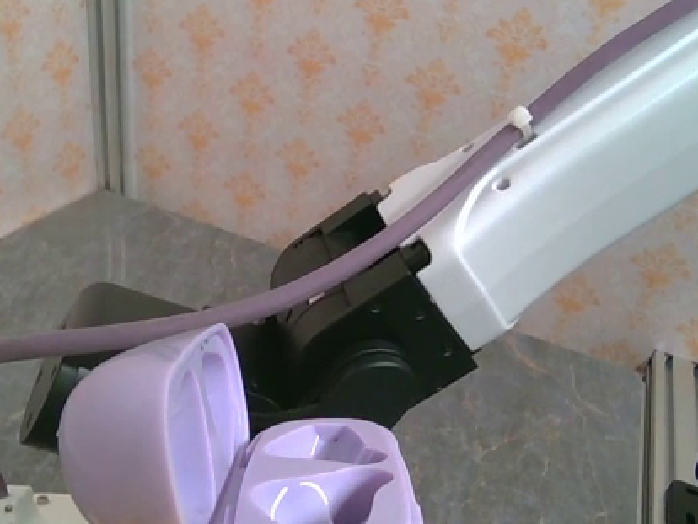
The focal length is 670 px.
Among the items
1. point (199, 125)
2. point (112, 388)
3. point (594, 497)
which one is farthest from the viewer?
point (199, 125)

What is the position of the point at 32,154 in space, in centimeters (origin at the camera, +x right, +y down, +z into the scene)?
(-37.8, -12.9, 78.8)

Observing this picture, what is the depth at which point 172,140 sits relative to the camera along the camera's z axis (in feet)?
2.865

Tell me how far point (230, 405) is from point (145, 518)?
2.8 centimetres

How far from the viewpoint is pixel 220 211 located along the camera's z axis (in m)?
0.893

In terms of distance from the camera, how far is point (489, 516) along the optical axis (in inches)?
19.81

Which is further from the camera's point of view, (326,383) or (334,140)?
(334,140)

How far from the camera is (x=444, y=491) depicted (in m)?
0.518

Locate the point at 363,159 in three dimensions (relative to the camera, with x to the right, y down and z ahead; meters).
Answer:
(0.016, -0.118, 0.786)

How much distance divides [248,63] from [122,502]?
2.556ft

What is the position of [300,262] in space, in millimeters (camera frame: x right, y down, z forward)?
(-20, 0, 272)

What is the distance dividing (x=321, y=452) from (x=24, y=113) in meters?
0.792

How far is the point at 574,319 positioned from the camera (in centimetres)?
77.0

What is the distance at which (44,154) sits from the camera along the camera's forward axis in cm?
80.6

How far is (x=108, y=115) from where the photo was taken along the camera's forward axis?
0.861m

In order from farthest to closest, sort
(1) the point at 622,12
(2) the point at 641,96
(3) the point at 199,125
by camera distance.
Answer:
(3) the point at 199,125, (1) the point at 622,12, (2) the point at 641,96

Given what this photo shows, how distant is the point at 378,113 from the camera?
75.7cm

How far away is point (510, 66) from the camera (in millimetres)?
688

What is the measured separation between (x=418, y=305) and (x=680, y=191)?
0.102 meters

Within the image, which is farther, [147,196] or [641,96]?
[147,196]

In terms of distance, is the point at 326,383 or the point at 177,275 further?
the point at 177,275

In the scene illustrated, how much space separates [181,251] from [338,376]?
0.575m

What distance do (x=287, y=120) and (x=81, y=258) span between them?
286 millimetres
